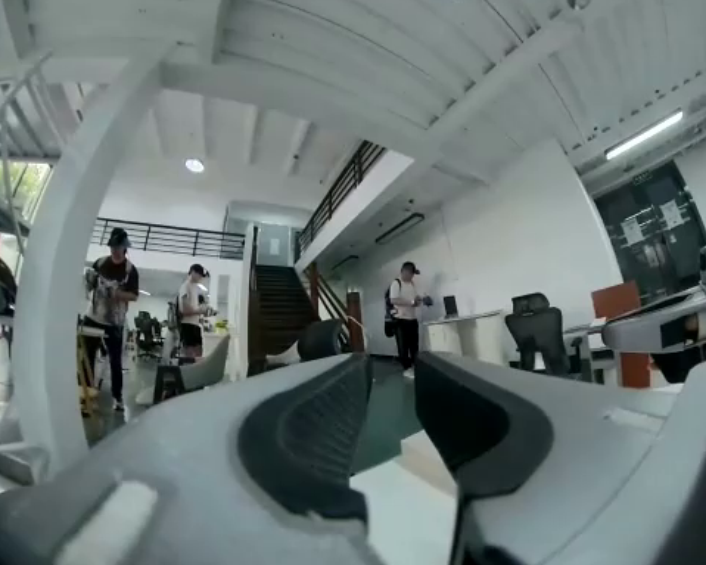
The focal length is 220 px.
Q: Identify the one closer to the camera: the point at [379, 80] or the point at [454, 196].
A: The point at [379, 80].
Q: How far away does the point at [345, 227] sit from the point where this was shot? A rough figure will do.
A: About 3.5 m.
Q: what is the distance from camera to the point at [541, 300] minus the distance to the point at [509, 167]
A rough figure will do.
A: About -0.7 m.
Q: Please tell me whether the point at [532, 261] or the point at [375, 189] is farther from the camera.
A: The point at [375, 189].
